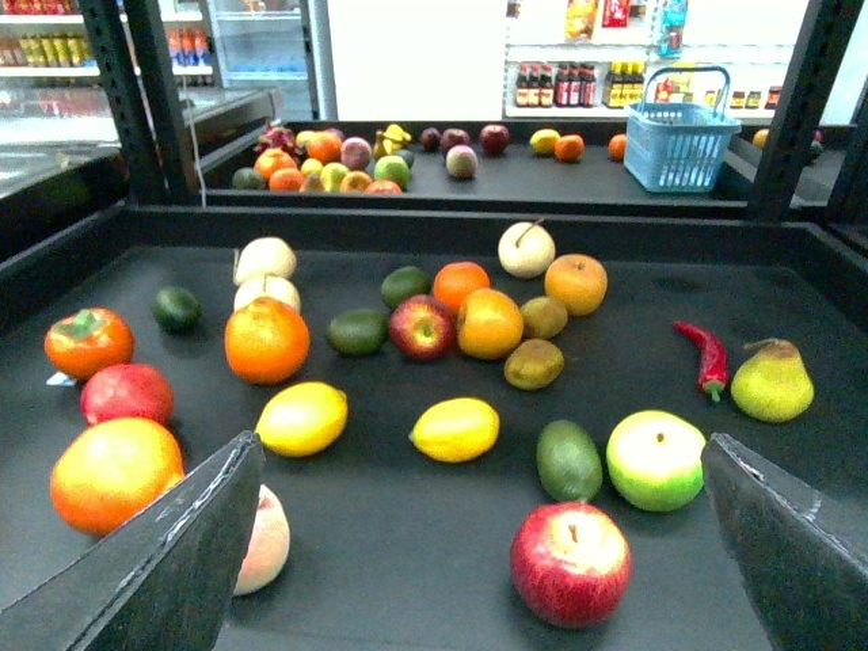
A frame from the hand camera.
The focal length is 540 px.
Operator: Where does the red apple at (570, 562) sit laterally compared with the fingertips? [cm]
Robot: 8.3 cm right.
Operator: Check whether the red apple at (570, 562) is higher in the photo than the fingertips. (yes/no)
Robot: No.
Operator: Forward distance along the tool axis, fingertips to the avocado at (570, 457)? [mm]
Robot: About 287 mm.
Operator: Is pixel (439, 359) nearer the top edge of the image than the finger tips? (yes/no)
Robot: Yes.
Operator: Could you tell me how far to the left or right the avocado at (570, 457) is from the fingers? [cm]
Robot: 11.3 cm right.
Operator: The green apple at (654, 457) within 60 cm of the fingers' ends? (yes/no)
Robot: Yes.
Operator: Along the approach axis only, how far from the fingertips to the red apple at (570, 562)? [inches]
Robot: About 6.3 in.
